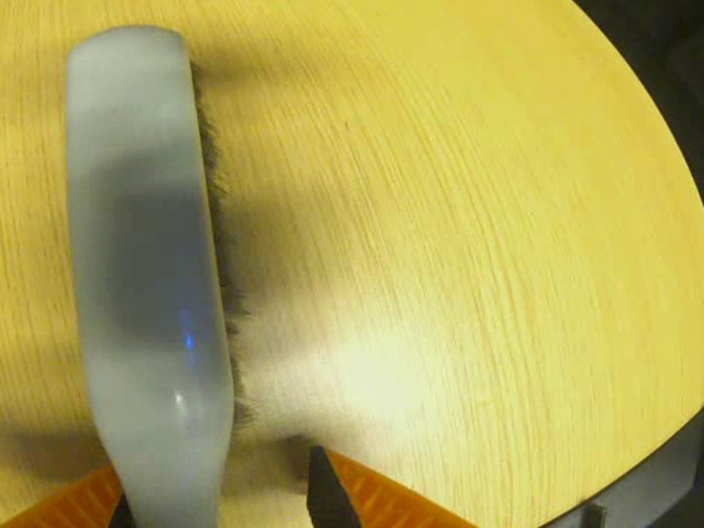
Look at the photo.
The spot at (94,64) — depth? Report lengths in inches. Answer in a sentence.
From where the picture was taken, the spot at (94,64) is about 3.9 in away.
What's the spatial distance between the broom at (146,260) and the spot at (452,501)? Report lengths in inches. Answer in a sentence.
From the broom at (146,260) to the spot at (452,501) it is 6.1 in.
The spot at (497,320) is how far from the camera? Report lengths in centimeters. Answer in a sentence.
The distance between the lens and the spot at (497,320) is 16.6 cm.
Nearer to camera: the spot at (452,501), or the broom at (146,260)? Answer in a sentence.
In this photo, of the spot at (452,501) and the broom at (146,260), the one closer to the camera is the broom at (146,260).
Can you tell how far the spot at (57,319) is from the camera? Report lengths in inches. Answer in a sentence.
The distance from the camera to the spot at (57,319) is 4.8 in.
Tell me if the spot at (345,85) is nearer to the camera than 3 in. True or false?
false
